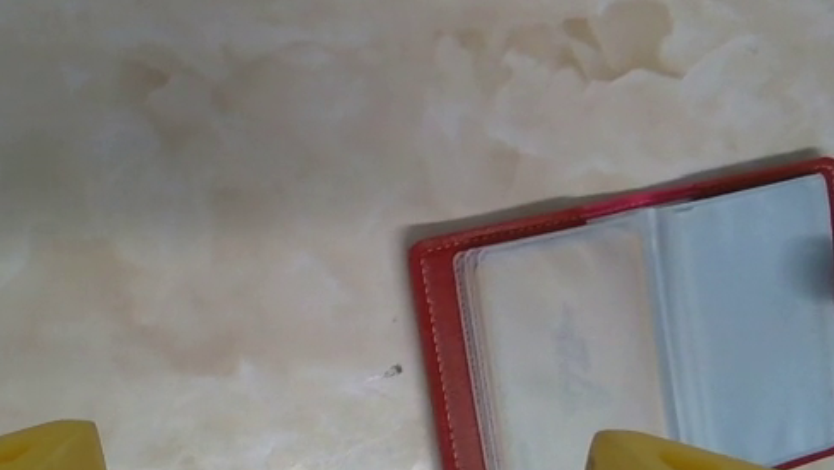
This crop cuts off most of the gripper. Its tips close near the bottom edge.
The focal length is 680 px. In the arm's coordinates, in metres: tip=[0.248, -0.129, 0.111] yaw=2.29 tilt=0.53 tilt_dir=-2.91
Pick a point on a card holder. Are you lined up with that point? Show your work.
Card holder: at (651, 363)
Where the gripper would land: (253, 337)
Error right in the picture ≈ 0.125 m
Error up in the picture ≈ -0.012 m
Picture right, in the arm's axes = (cos(yaw), sin(yaw)) = (cos(2.29), sin(2.29)) = (-0.659, 0.752)
Picture up, in the arm's axes = (-sin(yaw), cos(yaw)) = (-0.752, -0.659)
Move = error right × picture right + error up × picture up = 0.125 × (-0.659, 0.752) + (-0.012) × (-0.752, -0.659) = (-0.073, 0.102) m
New position = tip + move = (0.248, -0.129) + (-0.073, 0.102) = (0.175, -0.027) m
Length of the move = √((-0.073)² + 0.102²) = 0.125 m
Lined up (within 0.02 m)? 0.125 ≥ 0.02, so no
